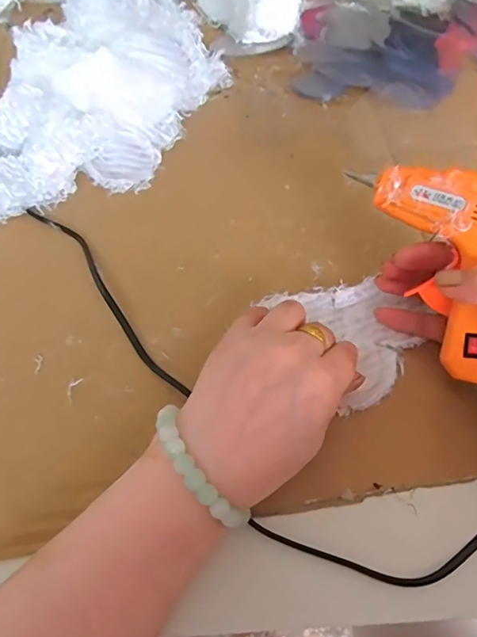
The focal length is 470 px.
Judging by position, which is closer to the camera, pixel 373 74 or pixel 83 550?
pixel 83 550

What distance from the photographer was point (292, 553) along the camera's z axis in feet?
0.84

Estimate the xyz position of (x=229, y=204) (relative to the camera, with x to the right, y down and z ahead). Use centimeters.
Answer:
(-0.7, -9.1, 38.8)

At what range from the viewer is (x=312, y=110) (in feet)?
1.50

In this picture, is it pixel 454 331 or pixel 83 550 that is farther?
pixel 454 331

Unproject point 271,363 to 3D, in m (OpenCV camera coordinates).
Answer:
(0.017, 0.023, 0.237)

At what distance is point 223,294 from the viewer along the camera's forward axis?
13.57 inches

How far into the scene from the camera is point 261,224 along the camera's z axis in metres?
0.38

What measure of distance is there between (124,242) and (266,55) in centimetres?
27.2

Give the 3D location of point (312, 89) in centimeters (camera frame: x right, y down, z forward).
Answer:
(7.2, -22.0, 46.8)

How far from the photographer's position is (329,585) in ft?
0.82

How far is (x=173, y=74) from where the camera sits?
15.85 inches

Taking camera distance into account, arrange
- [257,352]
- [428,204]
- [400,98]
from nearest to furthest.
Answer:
[257,352]
[428,204]
[400,98]

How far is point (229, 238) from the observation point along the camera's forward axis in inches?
14.60

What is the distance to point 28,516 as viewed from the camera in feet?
0.87

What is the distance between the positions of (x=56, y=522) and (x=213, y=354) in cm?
13.4

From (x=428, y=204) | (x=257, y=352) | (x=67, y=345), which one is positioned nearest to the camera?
(x=257, y=352)

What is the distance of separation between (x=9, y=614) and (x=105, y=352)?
0.517 feet

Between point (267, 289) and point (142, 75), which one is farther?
point (142, 75)

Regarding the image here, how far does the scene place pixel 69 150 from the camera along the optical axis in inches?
15.02

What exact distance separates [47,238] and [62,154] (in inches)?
2.71

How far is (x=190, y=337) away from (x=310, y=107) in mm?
270

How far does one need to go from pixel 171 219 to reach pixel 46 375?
0.501 feet
